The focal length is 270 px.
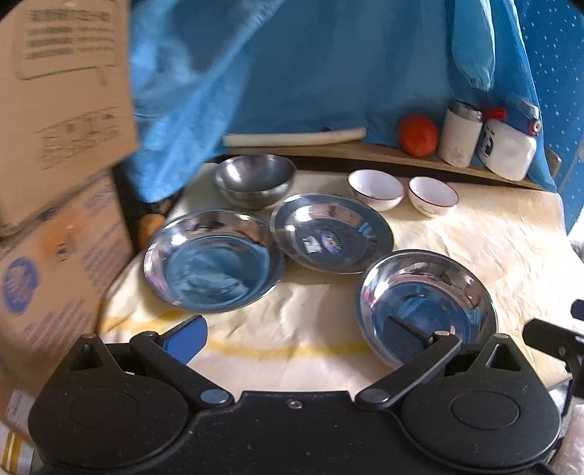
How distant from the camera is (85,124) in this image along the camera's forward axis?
15.3 centimetres

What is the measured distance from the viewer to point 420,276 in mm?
292

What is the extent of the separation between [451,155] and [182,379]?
18.83 inches

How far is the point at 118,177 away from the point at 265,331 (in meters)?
0.259

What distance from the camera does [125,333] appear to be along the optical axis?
0.710 feet

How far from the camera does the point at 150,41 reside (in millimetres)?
198

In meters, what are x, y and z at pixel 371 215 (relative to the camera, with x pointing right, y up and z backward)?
(0.109, 0.051, -0.367)

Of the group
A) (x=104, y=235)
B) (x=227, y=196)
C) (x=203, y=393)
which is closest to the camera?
(x=203, y=393)

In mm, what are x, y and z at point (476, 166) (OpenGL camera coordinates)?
(336, 157, -401)

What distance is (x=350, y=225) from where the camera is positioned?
14.71 inches

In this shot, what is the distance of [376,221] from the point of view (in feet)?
1.177

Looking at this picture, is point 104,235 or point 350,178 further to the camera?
point 350,178

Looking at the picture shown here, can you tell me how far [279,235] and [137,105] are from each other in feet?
0.729

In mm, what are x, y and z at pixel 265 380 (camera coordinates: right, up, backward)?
(-23, -104, -207)

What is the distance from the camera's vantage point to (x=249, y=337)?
0.252m

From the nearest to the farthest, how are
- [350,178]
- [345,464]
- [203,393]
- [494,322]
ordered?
1. [345,464]
2. [203,393]
3. [494,322]
4. [350,178]

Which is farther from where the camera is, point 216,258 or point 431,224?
point 431,224

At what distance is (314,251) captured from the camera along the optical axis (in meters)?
0.337

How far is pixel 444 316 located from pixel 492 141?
337mm

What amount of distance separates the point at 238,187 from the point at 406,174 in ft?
0.951

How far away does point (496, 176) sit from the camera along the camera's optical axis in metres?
0.389

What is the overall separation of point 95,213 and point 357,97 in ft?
1.399

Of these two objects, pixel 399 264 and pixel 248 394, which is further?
pixel 399 264
